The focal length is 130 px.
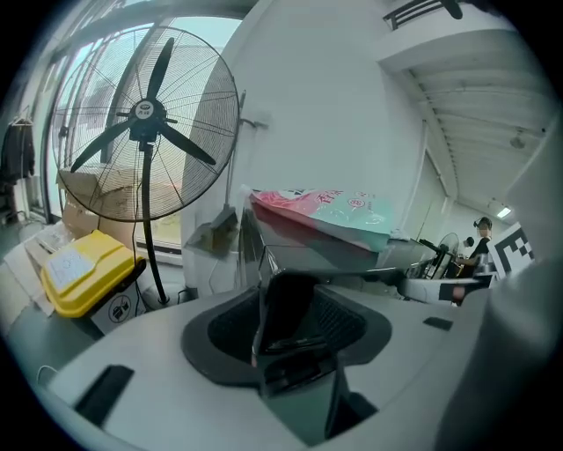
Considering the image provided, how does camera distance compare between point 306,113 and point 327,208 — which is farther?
point 306,113

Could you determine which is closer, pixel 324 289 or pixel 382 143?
pixel 324 289

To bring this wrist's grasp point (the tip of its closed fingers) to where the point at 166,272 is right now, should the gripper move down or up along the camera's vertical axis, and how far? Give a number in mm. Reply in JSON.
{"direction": "down", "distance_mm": 354}

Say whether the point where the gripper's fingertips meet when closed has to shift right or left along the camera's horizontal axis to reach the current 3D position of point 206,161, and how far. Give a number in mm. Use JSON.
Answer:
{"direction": "left", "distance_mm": 332}

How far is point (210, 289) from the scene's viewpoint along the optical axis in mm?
680

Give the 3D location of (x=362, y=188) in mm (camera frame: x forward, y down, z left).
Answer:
(1016, -302, -681)

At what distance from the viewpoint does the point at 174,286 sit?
2.519ft

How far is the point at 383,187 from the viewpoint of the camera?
1.101 meters

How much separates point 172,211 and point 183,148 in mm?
252

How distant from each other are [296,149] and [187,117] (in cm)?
58.7

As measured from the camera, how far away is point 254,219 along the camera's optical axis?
0.516ft

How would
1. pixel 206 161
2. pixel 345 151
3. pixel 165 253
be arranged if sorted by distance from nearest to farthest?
pixel 206 161, pixel 345 151, pixel 165 253

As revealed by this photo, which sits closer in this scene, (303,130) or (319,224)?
(319,224)

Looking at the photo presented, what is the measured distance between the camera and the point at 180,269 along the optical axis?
955 mm

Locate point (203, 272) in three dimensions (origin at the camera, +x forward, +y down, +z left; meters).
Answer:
(0.631, 0.261, 0.427)

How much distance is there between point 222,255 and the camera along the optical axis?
0.599 metres

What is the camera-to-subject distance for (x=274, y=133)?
0.664 m

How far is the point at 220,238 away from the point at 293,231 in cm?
57.1

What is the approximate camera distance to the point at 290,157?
74.5 centimetres

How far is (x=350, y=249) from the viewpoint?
0.152m

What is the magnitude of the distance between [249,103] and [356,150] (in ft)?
2.643

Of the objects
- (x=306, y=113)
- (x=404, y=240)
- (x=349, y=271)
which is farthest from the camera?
(x=306, y=113)

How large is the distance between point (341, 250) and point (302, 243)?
4.3 cm

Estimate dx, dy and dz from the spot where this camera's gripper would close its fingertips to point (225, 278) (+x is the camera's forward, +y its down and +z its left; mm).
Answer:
(572, 253, 330)

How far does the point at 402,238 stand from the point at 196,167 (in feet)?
2.595

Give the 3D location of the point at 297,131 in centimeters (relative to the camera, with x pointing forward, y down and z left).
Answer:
(69.6, -55.2, -8.8)

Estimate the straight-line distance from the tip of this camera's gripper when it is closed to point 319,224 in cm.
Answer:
9.3
